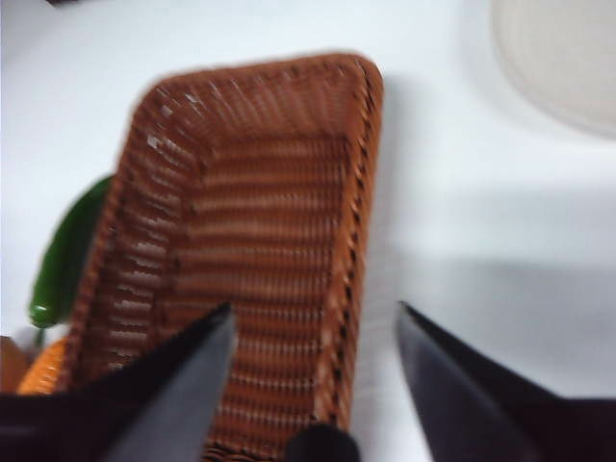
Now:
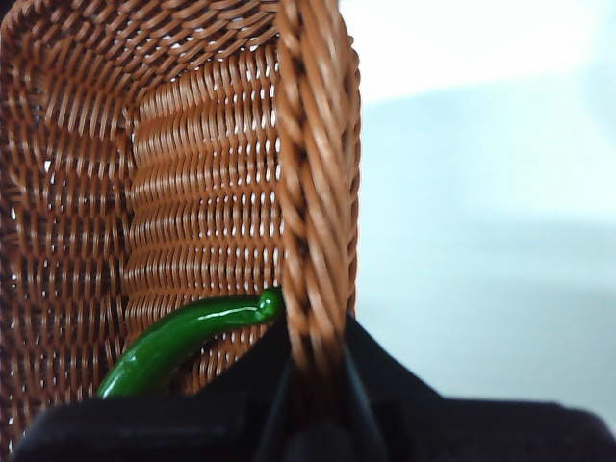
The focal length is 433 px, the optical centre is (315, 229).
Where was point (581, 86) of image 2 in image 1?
[444, 44]
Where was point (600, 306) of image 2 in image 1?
[454, 241]
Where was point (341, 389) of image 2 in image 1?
on the gripper
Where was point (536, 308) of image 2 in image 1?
[402, 247]
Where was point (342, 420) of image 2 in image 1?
on the gripper
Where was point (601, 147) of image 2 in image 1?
[458, 100]
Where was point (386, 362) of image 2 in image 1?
on the gripper
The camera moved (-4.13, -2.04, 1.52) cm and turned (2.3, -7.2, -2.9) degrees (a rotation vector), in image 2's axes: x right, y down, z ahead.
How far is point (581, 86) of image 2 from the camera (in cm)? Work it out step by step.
Match in image 1: (444, 44)
Lens distortion: small
Without the rotation = (444, 44) rotated by (-2.3, 7.2, 2.9) degrees = (512, 64)
Disparity in x = 512 - 581 = -69 px
Pixels from centre = 512 - 315 = 197 px
Depth = (focal length * move right - pixels from centre * move ahead) / disparity = (433 * (-4.13) - 197 * 1.52) / (-69) = (-1788.29 - 299.44) / (-69) = -2087.73 / (-69) = 30.3 cm
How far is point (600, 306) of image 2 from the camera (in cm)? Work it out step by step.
Match in image 1: (454, 241)
Lens distortion: small
Without the rotation = (454, 241) rotated by (-2.3, 7.2, 2.9) degrees = (516, 268)
Disparity in x = 516 - 600 = -84 px
Pixels from centre = 516 - 315 = 201 px
Depth = (focal length * move right - pixels from centre * move ahead) / disparity = (433 * (-4.13) - 201 * 1.52) / (-84) = (-1788.29 - 305.52) / (-84) = -2093.81 / (-84) = 24.9 cm
